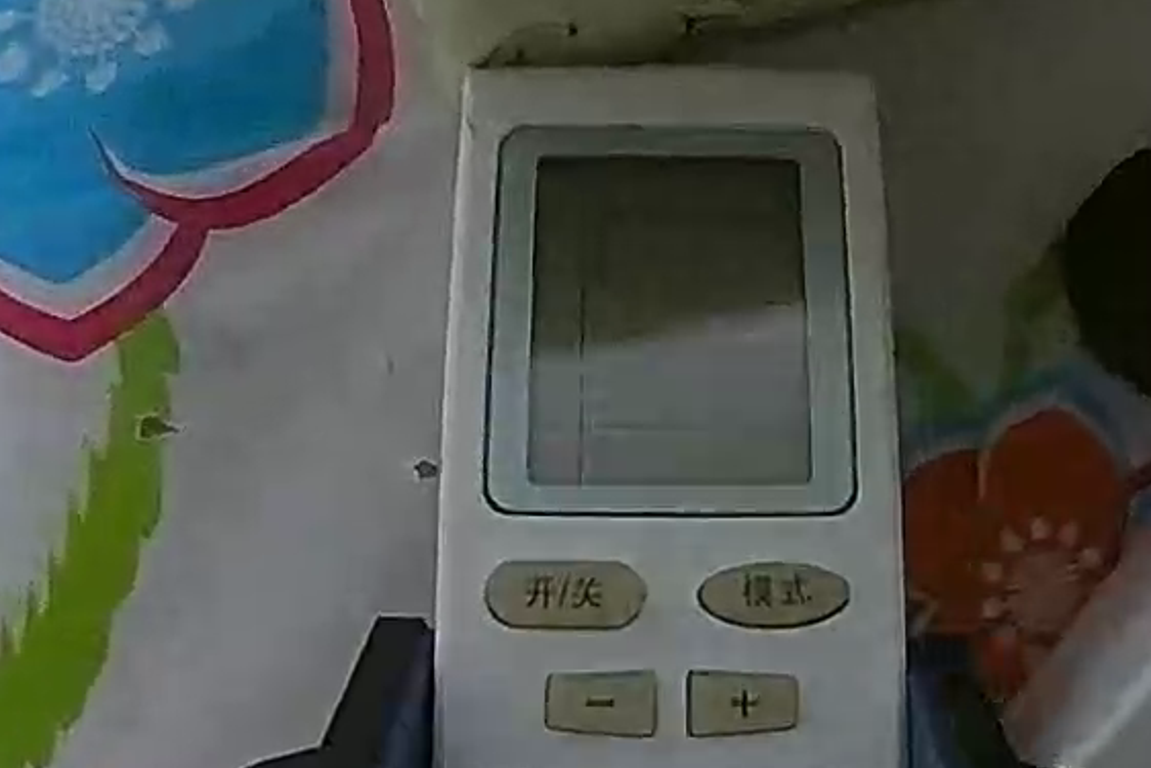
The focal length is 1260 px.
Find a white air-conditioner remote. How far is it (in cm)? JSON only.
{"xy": [670, 523], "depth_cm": 10.6}
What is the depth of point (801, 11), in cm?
13.2
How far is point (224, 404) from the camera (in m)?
0.14
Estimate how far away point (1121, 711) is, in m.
0.11
